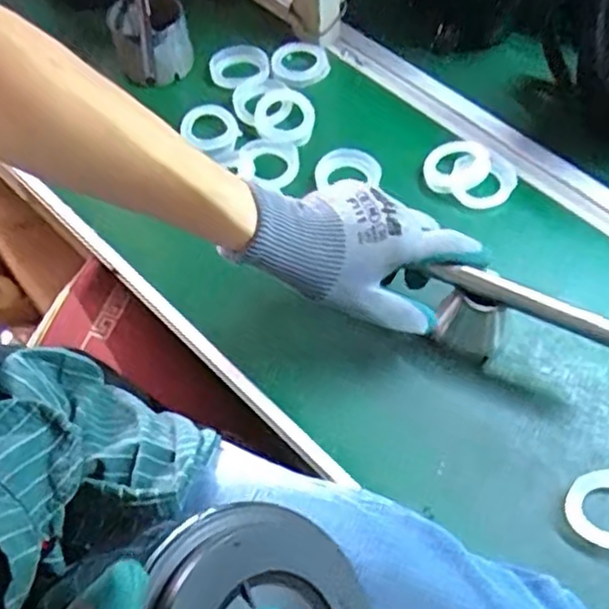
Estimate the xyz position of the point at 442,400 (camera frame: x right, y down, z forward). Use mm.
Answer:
(109, 77, 529)

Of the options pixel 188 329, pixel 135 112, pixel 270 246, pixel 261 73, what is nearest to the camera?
pixel 135 112

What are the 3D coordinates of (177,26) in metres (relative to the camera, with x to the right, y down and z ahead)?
(-0.121, -0.262, 0.715)

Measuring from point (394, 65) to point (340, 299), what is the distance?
35.9 centimetres

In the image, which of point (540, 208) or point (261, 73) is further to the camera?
point (261, 73)

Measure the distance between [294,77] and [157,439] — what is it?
44.9 centimetres

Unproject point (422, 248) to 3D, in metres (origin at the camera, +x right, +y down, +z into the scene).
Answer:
(0.084, -0.037, 0.491)

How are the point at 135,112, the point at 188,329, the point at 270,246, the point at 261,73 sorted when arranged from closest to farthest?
the point at 135,112, the point at 270,246, the point at 188,329, the point at 261,73

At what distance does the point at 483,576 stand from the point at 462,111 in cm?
49.8

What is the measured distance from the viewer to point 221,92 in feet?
2.413

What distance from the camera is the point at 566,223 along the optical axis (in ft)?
2.032

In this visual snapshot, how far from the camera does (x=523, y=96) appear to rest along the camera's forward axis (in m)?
0.755

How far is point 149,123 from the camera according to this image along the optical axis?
0.428 metres

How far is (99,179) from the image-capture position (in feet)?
1.405

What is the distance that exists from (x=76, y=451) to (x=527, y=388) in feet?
1.100

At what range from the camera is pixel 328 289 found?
1.545 feet

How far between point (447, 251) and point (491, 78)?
1.176 ft

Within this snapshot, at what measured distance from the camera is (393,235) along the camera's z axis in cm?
47.2

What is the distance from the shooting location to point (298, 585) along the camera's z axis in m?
0.280

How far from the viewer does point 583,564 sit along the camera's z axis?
446 millimetres

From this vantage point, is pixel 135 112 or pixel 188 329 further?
pixel 188 329

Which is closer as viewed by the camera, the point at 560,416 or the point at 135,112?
the point at 135,112

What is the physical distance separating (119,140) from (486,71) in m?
0.503
